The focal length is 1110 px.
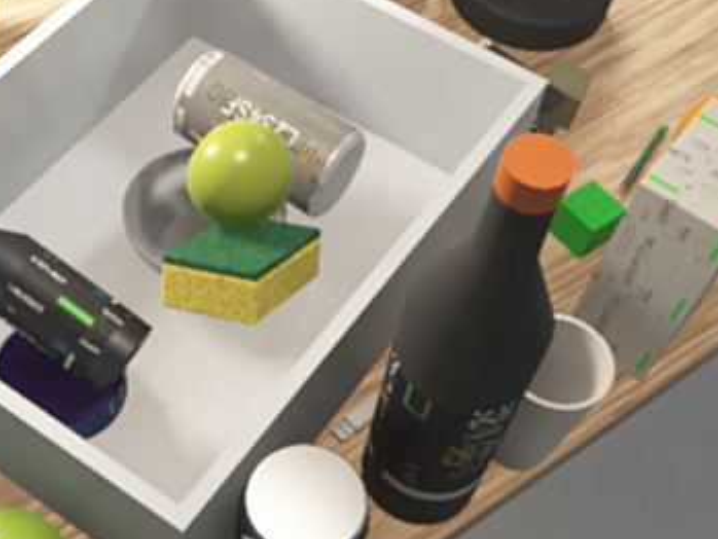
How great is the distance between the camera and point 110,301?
661 mm

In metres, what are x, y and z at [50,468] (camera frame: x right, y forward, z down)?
(-0.175, 0.609, 0.112)

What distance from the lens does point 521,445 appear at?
69.4 centimetres

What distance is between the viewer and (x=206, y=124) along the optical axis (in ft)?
2.449

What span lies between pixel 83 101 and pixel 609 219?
39.3cm

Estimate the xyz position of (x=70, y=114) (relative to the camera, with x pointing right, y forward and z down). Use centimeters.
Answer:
(-21.4, 81.8, -11.5)

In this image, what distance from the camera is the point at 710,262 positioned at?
67.4 cm

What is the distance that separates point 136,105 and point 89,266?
0.159 meters

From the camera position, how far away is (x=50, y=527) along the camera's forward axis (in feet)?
2.011

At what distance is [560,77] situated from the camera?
2.948ft

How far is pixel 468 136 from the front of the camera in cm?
83.1

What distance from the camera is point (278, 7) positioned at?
0.849m
